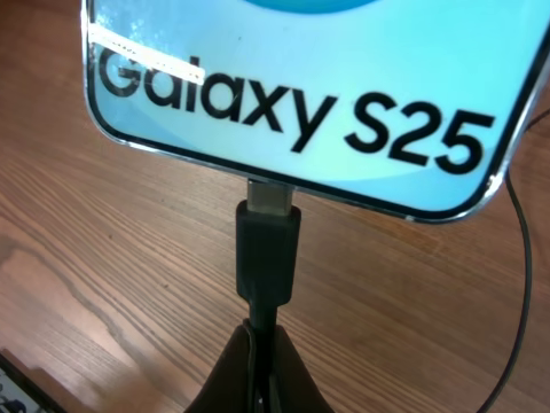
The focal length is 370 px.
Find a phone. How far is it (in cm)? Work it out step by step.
Pixel: (358, 101)
Opposite edges: (89, 111), (531, 111)
Size in the image = 531 - 89 = 442 px
Physical size: about 7.2 cm
Depth = focal length * physical size / size in the image = 370 * 7.2 / 442 = 6.0 cm
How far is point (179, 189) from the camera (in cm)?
46.6
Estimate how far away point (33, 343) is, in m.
0.47
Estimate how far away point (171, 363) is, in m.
0.41
